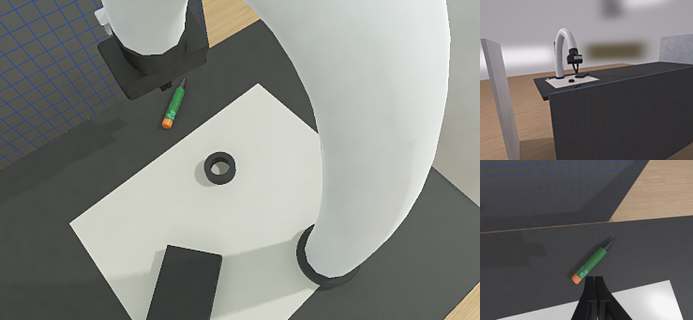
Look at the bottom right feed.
Distance (the marker at (591, 262), pixel (511, 218)): 749 mm
distance between pixel (627, 170) and pixel (629, 173): 24 mm
estimated depth of the marker at (591, 262): 184 mm
farther object (pixel (629, 173) | pixel (514, 292)): pixel (629, 173)
pixel (511, 218)/pixel (689, 319) farther from lens: pixel (511, 218)
